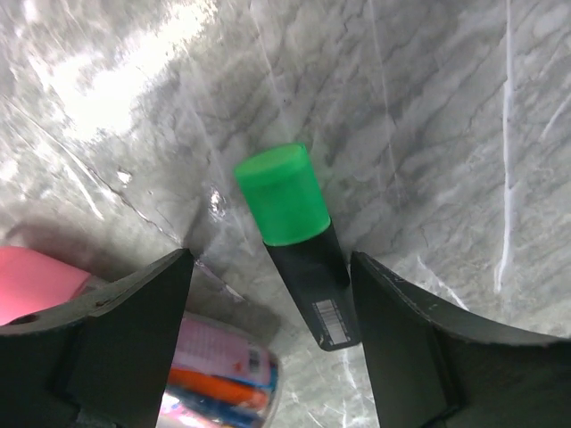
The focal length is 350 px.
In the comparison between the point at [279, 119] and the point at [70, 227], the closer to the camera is the point at [279, 119].
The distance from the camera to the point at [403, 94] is 117 millimeters.
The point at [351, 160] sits 130 millimeters from the camera.
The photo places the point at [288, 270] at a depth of 135 millimeters.
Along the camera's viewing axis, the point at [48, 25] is 105 millimeters out.
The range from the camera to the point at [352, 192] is 137 millimeters.
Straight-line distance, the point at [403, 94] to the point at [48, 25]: 114 millimeters.
